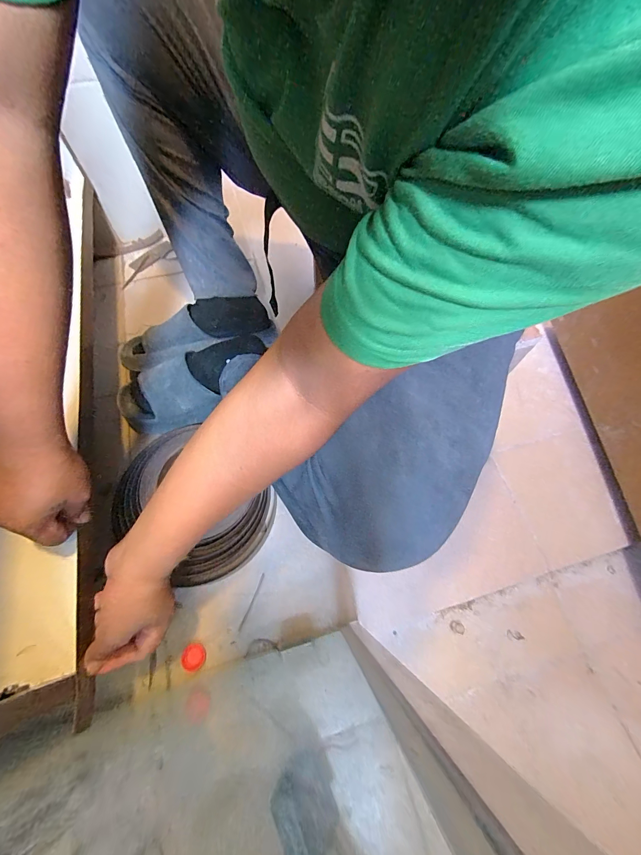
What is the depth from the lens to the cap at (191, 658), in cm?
43.7
